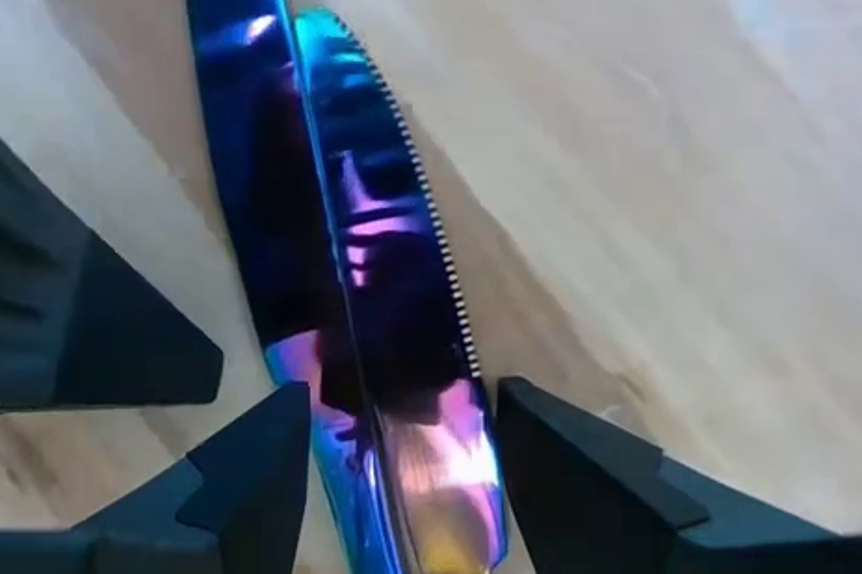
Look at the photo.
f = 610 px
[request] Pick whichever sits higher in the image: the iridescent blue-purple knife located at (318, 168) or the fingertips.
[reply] the iridescent blue-purple knife located at (318, 168)
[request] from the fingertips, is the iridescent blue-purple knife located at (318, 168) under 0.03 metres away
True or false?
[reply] false
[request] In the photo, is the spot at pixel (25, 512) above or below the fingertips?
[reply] below
